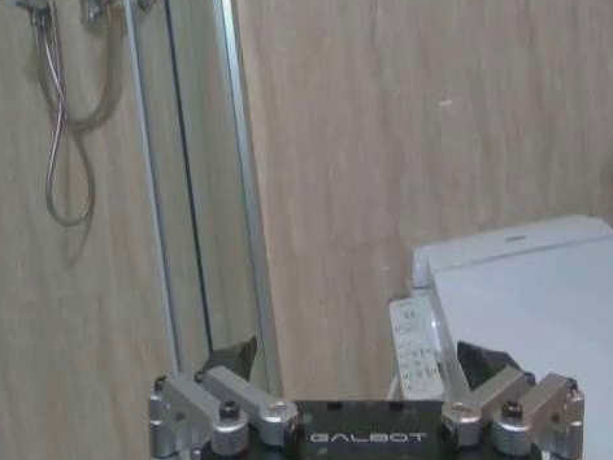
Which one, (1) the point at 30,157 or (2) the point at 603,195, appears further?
(1) the point at 30,157

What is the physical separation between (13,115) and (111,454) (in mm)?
745

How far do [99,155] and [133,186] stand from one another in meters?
0.112

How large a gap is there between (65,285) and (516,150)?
1.251 m

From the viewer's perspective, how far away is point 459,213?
1.099 m

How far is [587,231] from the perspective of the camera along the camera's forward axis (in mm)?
809

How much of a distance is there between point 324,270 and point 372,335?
0.185 m

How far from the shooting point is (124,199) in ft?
3.833

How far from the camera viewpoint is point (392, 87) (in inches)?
43.85

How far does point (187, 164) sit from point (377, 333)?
615 mm

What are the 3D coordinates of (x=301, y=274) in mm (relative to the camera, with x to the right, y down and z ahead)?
(-12, 91, 1154)

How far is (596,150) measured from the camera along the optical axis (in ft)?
3.390

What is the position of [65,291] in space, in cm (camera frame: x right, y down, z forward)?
(-65.7, 12.5, 120.1)

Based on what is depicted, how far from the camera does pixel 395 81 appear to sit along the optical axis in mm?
1112

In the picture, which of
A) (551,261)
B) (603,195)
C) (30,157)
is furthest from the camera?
(30,157)

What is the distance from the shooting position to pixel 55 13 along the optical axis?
1165mm

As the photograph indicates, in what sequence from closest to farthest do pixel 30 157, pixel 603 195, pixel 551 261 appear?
pixel 551 261
pixel 603 195
pixel 30 157

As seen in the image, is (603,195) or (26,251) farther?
(26,251)

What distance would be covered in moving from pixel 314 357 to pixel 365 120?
503 mm

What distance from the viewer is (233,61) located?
3.715ft

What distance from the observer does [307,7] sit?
1.136m

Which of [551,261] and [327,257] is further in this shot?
[327,257]

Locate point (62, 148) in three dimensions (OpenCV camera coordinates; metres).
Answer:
(-0.658, -0.166, 1.184)
